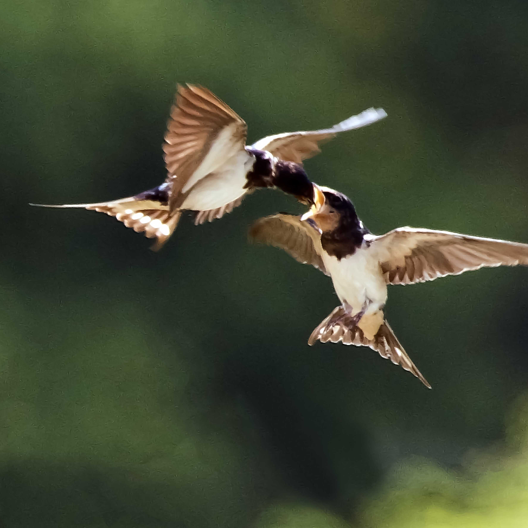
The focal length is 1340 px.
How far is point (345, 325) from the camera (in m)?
0.939
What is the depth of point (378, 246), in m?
0.894
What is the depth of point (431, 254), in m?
0.898
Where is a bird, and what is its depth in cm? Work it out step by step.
Pixel: (217, 165)
Edges: (34, 204), (381, 110)
Size in the image = sqrt((381 - 34)^2 + (204 - 110)^2) = 360 px
Physical size: about 21.0 cm
Distance = focal length * physical size / size in the image = 1340 * 21.0 / 360 = 78.2 cm
